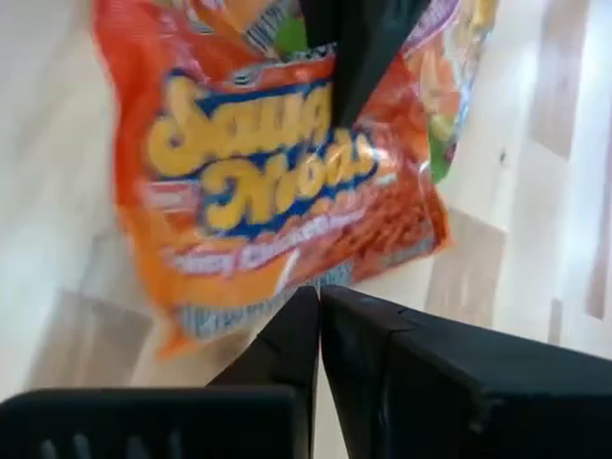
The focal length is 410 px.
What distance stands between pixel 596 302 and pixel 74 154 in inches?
12.51

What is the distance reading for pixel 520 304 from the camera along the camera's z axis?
0.253 m

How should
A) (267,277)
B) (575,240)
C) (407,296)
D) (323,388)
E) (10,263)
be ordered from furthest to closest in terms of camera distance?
(575,240)
(407,296)
(323,388)
(10,263)
(267,277)

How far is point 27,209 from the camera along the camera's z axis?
0.162 metres

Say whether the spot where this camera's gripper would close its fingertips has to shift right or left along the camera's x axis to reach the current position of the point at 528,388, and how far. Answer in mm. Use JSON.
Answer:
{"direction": "right", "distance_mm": 19}

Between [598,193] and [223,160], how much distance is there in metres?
0.298

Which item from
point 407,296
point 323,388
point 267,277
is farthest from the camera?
point 407,296

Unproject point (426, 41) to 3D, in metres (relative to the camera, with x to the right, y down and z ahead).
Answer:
(0.059, -0.092, 0.207)

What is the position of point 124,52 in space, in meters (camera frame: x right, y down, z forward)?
(-0.049, -0.048, 0.108)

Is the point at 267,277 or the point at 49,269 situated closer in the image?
the point at 267,277

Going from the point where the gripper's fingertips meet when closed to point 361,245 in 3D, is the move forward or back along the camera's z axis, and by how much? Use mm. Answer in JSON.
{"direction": "forward", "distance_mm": 46}

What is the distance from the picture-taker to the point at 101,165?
0.178 meters

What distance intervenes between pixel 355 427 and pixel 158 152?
8.5 cm

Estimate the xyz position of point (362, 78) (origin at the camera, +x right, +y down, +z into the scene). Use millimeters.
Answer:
(17, -46, 128)

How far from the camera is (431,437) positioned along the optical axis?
48 mm

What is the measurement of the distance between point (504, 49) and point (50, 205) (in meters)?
0.306

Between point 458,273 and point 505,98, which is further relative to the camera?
point 505,98

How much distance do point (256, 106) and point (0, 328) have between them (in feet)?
0.428

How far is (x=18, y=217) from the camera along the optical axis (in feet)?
0.527

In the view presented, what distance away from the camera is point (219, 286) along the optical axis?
5.10 inches

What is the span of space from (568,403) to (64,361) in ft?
0.564

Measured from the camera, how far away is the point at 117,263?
0.172 m

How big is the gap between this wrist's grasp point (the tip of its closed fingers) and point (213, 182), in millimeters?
46

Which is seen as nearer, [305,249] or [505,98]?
[305,249]

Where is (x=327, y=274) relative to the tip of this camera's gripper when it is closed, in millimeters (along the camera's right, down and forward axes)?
(5, -4, 42)

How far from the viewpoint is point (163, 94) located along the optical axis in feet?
0.358

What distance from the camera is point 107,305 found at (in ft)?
0.546
